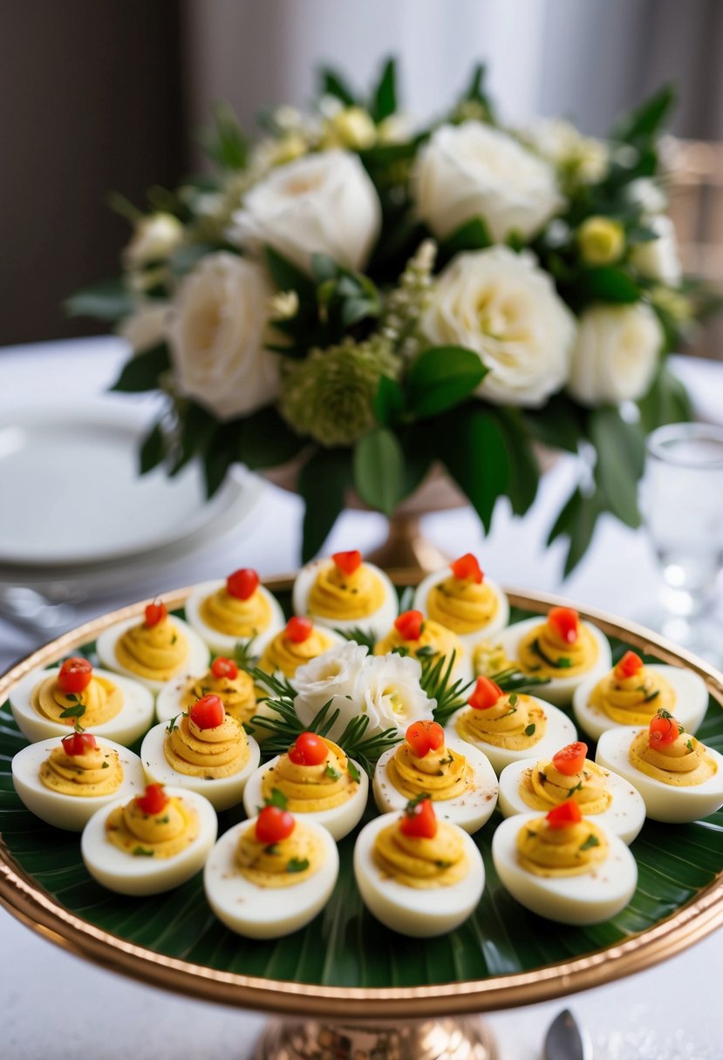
teleop here, will the deviled egg half near (x=564, y=865) fit between the pads at 22 millimeters open? Write 1 for yes and 0 for no. 0
Estimate the physical length of the deviled egg near (x=80, y=703) from the picture. approx. 57 millimeters
Please check if the floral bouquet's width goes beyond 560 millimeters. Write 1 for yes and 0 for no. 0
Tell me the width of the piped yellow egg yolk filling near (x=311, y=783) in the real world. approx. 35 millimeters
Calculate the distance from the white rose near (x=222, y=337) to the white egg white near (x=111, y=729). approx. 235 millimeters
Which object, the white rose near (x=222, y=337) or the white egg white near (x=111, y=729), has the longer longest side? the white rose
Of the two, the deviled egg near (x=80, y=703) and the white rose near (x=222, y=337), which is closest to the camera? the deviled egg
